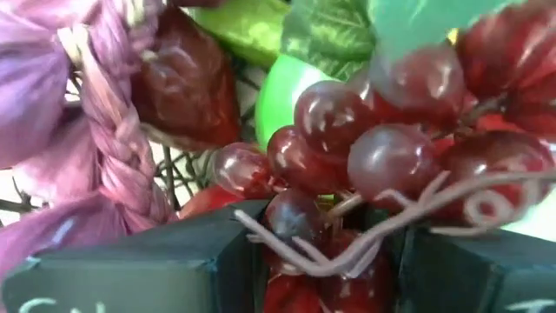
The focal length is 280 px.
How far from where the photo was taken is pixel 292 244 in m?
0.07

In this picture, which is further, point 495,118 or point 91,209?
point 91,209

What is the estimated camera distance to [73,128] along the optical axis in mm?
96

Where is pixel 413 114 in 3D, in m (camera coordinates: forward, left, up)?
(0.067, -0.032, 0.010)

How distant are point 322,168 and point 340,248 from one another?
0.02 metres

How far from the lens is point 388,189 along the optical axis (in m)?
0.06

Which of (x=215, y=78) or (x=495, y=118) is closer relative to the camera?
(x=495, y=118)

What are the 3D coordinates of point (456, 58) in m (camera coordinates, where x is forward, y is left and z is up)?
(0.064, -0.041, 0.023)

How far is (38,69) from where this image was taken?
0.08 metres

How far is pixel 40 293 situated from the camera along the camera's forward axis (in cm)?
3.7

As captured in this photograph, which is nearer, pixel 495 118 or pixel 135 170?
pixel 495 118

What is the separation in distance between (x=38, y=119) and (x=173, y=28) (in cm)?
7.9

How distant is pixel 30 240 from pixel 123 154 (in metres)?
0.04

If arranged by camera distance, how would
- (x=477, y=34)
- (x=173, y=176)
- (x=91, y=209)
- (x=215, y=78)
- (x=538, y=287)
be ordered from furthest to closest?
(x=173, y=176), (x=215, y=78), (x=91, y=209), (x=477, y=34), (x=538, y=287)

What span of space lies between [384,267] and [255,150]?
5.6 cm

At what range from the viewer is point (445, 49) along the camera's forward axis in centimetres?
6.4

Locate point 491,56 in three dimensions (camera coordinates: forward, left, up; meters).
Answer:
(0.061, -0.046, 0.022)

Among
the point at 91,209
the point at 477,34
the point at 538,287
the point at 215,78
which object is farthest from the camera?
the point at 215,78

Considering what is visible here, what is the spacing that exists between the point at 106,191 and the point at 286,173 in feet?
0.21

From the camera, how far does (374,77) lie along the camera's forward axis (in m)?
0.07

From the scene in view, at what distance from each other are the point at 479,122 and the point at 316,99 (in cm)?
4.1

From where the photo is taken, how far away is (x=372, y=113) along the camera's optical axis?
7.3 centimetres

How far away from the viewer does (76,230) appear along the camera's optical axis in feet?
0.29
